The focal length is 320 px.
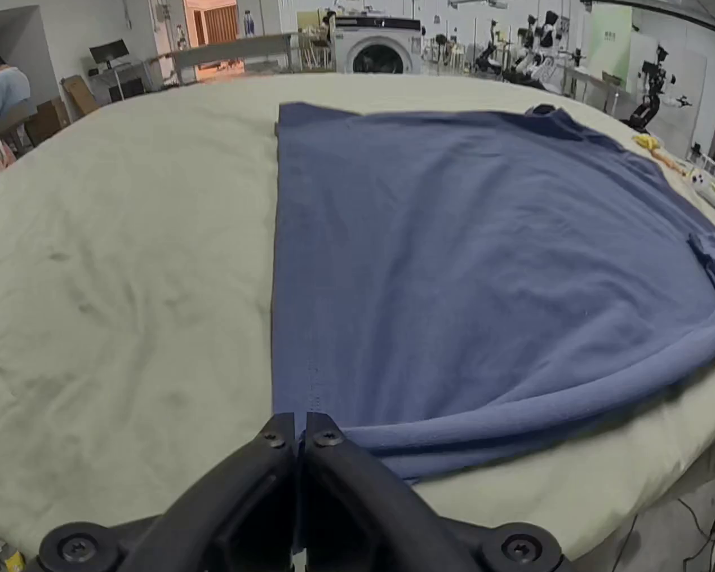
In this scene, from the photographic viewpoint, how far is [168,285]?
0.555 feet

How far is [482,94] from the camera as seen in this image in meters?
0.697

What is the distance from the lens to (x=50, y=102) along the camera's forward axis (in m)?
2.630

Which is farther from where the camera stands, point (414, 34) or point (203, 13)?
point (203, 13)

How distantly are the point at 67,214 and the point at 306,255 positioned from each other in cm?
25.8

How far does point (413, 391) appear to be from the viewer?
0.157 m

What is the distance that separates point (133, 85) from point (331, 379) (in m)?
6.550

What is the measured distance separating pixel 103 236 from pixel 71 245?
0.106ft

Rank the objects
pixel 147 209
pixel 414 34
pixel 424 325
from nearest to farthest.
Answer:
pixel 424 325
pixel 147 209
pixel 414 34

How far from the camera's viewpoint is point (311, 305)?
0.173m

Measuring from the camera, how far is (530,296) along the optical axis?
0.205 m

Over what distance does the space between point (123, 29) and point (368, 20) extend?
18.944 feet

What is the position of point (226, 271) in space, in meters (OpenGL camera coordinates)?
(-0.079, 0.008, -0.183)

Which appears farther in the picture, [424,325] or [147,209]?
[147,209]

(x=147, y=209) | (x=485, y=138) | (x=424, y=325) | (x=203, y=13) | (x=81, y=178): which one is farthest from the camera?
(x=203, y=13)

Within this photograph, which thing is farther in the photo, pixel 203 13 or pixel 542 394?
pixel 203 13

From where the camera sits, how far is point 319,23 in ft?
17.760

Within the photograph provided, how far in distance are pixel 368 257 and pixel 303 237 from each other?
0.046 m

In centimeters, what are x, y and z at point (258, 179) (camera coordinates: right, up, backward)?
(-8.8, 9.7, -26.9)

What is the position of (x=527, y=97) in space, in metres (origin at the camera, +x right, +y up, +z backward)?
(0.537, 0.548, -0.780)

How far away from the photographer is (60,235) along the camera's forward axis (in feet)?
0.642

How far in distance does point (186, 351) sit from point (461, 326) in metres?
0.154

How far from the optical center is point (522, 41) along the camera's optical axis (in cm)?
426.8
